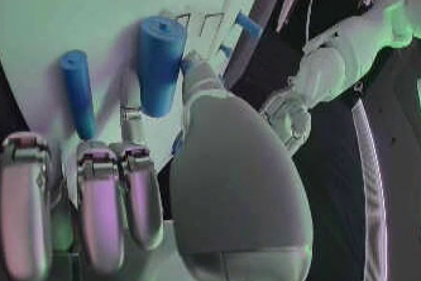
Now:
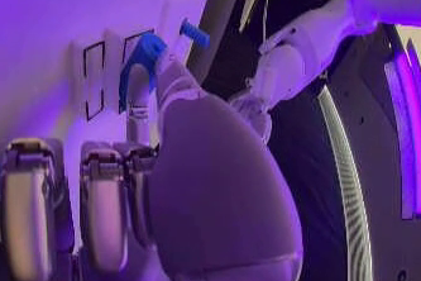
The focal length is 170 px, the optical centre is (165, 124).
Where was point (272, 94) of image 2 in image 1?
[314, 93]
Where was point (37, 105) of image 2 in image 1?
[122, 58]
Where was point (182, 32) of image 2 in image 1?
[236, 22]
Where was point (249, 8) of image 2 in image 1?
[287, 9]
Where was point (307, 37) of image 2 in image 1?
[349, 42]
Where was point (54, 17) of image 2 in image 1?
out of view
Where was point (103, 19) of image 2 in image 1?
out of view
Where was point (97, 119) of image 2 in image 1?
hidden
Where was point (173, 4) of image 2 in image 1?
out of view
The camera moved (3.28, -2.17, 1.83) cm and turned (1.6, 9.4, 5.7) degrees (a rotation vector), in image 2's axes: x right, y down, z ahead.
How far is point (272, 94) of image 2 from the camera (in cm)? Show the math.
Same point in image 1: (314, 93)
Lens distortion: too large to triangulate
Depth ≈ 29.5 cm
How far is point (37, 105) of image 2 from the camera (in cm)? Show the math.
Same point in image 1: (122, 58)
Lens distortion: too large to triangulate
Depth ≈ 9.6 cm
